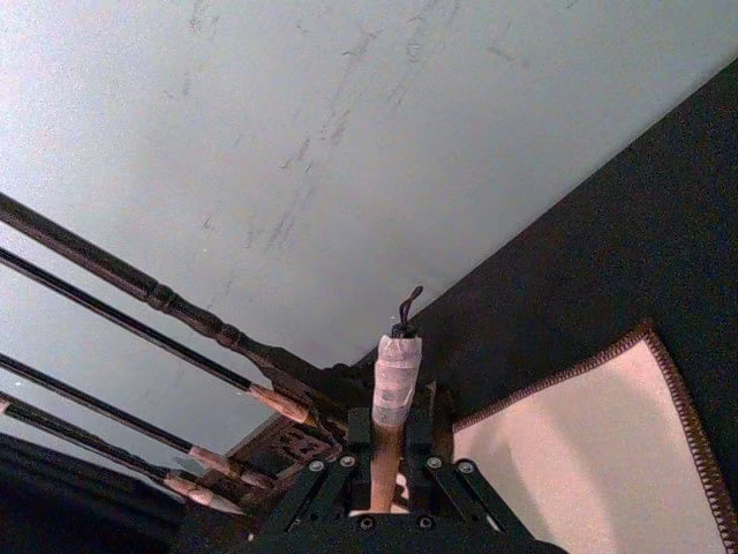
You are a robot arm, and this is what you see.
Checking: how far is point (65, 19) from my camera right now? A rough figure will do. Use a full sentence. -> The distance between the lens and point (65, 19) is 32 centimetres.
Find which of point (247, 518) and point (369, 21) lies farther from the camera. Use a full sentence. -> Of the two, point (247, 518) and point (369, 21), the farther is point (247, 518).
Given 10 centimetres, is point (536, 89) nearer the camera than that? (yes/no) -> no
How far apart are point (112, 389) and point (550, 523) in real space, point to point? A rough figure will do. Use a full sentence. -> The real-world distance between point (112, 389) and point (550, 523) is approximately 72 centimetres.
